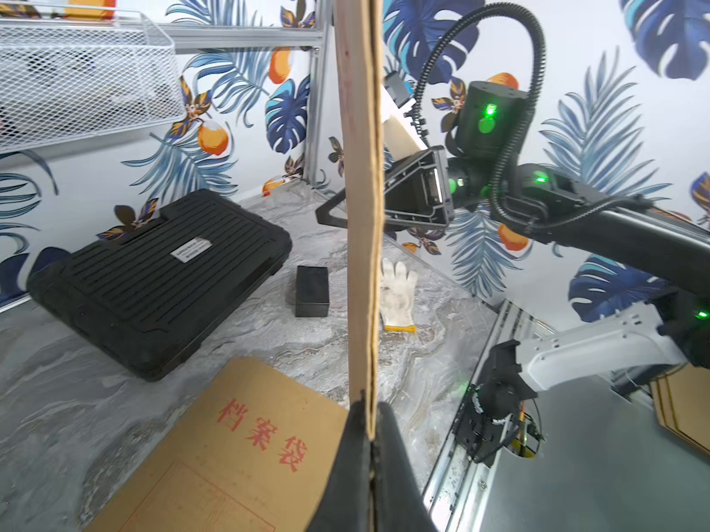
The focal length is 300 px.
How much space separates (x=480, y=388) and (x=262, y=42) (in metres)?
0.820

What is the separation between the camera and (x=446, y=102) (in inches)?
25.91

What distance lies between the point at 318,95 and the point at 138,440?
831mm

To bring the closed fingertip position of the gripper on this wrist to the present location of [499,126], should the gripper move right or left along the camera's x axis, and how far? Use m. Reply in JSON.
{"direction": "right", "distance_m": 0.136}

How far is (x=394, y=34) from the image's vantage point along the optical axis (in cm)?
66.7

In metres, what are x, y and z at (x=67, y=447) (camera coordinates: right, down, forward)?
(-0.389, 0.231, 0.444)

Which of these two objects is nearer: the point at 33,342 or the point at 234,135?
the point at 33,342

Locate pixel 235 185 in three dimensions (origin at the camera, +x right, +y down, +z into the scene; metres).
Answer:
(-0.328, -0.210, 0.843)

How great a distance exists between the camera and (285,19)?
69.0cm

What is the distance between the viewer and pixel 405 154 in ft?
0.971

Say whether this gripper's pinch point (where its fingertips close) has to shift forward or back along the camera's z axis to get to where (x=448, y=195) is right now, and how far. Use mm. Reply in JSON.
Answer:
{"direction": "forward", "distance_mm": 170}

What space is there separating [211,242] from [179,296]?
0.136 metres

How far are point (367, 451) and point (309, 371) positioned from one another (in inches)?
20.64

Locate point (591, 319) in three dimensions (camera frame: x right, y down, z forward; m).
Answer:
(0.559, 0.118, 0.671)

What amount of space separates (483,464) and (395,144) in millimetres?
517

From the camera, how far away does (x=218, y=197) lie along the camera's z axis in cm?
73.8

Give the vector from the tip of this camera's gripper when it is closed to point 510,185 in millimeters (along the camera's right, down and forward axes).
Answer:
(156, -125, 200)

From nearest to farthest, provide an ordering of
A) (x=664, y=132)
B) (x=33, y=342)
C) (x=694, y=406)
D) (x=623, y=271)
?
(x=664, y=132)
(x=33, y=342)
(x=623, y=271)
(x=694, y=406)

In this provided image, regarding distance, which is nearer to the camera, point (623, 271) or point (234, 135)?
point (623, 271)

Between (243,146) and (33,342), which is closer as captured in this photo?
(33,342)

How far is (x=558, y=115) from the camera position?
1.738ft

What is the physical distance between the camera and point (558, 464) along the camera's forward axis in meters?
0.531

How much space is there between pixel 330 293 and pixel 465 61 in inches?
21.92

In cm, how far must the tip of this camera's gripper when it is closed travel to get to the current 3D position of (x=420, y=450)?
49.7

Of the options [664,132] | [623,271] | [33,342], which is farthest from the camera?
[623,271]

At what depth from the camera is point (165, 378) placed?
0.523 metres

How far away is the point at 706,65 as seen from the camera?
39.2 centimetres
